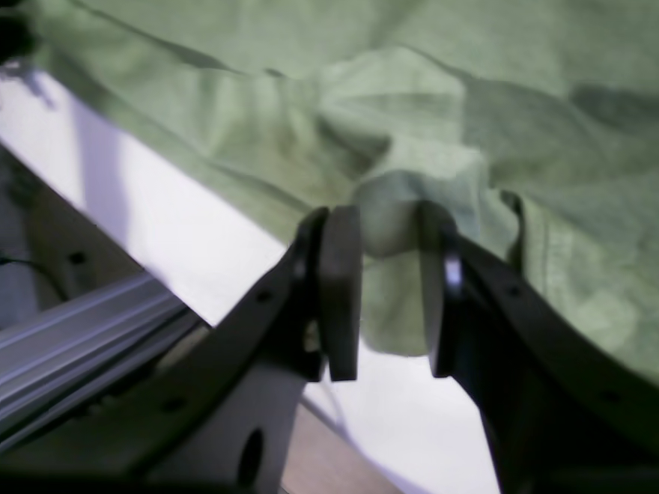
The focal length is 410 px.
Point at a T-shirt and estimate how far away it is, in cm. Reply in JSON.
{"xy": [579, 171], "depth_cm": 12.8}
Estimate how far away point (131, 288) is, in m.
0.39
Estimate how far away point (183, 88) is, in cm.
20.7
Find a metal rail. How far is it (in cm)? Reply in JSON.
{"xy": [32, 375], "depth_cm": 30.7}
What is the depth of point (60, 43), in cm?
24.4
